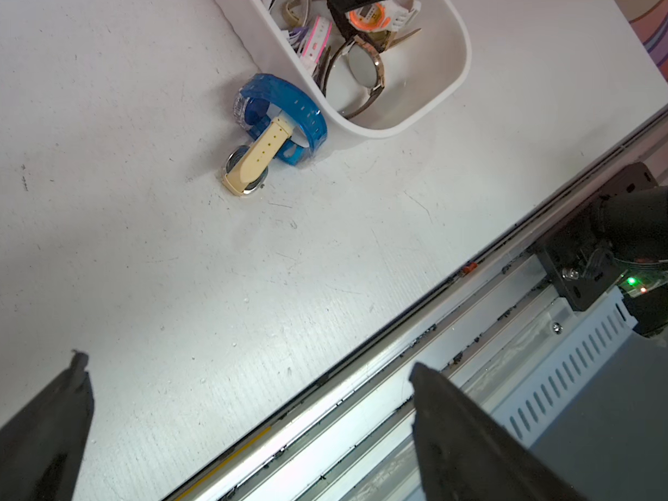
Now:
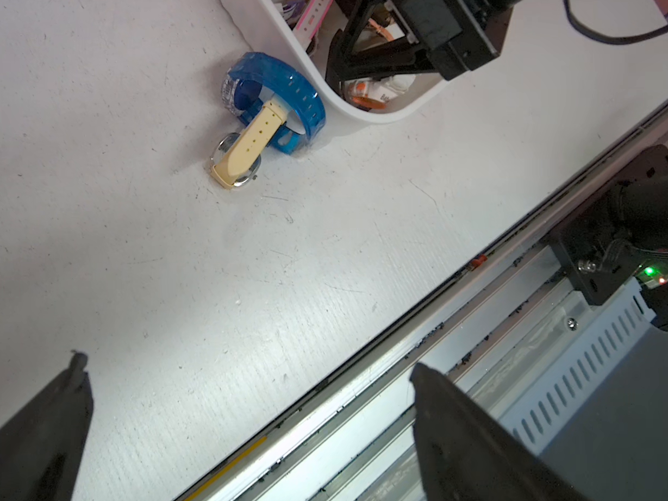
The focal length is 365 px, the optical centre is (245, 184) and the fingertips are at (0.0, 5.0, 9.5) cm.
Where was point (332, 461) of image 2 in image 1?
[332, 451]
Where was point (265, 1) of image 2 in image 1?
[271, 25]
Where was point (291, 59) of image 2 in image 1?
[295, 79]
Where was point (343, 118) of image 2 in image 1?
[343, 133]
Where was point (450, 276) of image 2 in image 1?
[443, 281]
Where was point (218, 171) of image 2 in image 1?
[230, 179]
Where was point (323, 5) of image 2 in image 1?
[323, 31]
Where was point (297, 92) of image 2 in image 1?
[301, 109]
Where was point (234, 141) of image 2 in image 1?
[244, 153]
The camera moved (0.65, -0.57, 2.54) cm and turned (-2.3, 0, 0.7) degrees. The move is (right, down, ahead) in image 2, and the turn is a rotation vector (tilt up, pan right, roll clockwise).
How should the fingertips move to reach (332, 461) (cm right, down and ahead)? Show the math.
Same point in image 1: (332, 451)
Lens distortion: small
With the camera's turn undone = (332, 451) rotated by (2.3, 0, -0.7) degrees = (333, 428)
Parallax in y = 428 - 461 = -33 px
Pixels from centre = 428 - 184 = 244 px
Depth = (focal length × move down - pixels from centre × move ahead) / parallax = (365 × (-0.57) - 244 × 2.54) / (-33) = (-208.05 - 619.76) / (-33) = -827.81 / (-33) = 25.1 cm
Right of the camera ≈ 6.0 cm
Down from the camera ≈ 17.9 cm
Offset = (right, down, depth) - fingertips = (6.0, 17.9, 25.1) - (0.0, 5.0, 9.5) = (6.0, 12.9, 15.6) cm
Would the fingertips close on that exact spot? no
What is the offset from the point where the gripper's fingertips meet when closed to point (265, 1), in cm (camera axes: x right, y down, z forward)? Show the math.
Same point in image 1: (271, 25)
Lens distortion: small
With the camera's turn undone = (271, 25) rotated by (2.3, 0, -0.7) degrees = (269, 7)
Parallax in y = 7 - 1 = 6 px, too small to triangulate
Estimated depth ≈ 23.5 cm
Right of the camera ≈ 1.3 cm
Down from the camera ≈ -11.0 cm
Offset = (right, down, depth) - fingertips = (1.3, -11.0, 23.5) - (0.0, 5.0, 9.5) = (1.3, -16.0, 14.0) cm
Would the fingertips close on that exact spot? no
